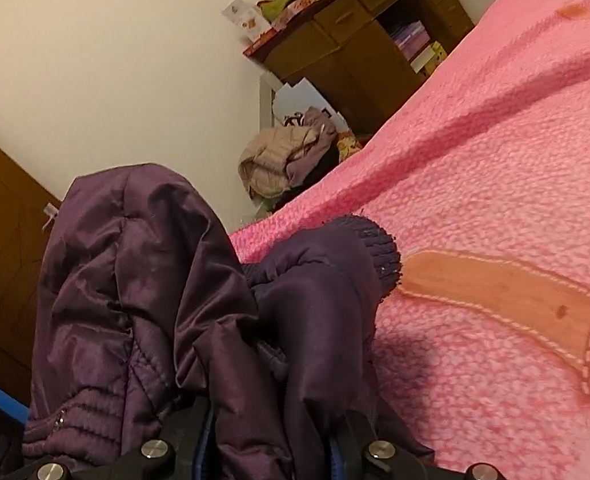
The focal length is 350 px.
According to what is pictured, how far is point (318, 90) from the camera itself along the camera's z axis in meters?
1.646

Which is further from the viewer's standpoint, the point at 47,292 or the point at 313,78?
the point at 313,78

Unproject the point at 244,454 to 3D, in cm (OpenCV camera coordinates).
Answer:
(-1.2, 5.3, 7.6)

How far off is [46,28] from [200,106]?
0.949 metres

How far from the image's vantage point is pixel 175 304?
0.107 m

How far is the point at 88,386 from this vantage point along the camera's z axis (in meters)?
0.094

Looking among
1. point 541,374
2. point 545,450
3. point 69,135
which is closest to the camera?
point 545,450

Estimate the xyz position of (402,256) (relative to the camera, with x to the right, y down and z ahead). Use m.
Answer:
(0.071, 0.009, 0.225)

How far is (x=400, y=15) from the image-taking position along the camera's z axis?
1626 mm

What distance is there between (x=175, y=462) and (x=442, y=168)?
256mm

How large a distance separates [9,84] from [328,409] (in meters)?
1.922

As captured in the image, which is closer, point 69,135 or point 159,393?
point 159,393

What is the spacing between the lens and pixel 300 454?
0.079 meters

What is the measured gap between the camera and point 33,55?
1.198 m

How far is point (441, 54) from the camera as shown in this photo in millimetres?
1646

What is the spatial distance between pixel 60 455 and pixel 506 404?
0.173 m

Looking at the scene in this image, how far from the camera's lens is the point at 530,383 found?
0.387ft
